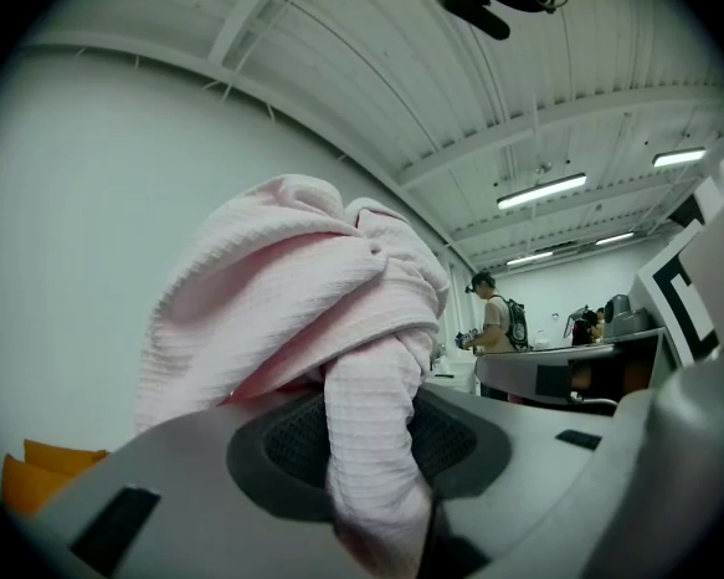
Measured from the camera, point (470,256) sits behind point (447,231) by 0.9 meters.
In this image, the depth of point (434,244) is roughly 2.8 meters.
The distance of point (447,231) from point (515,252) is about 2.0 meters.
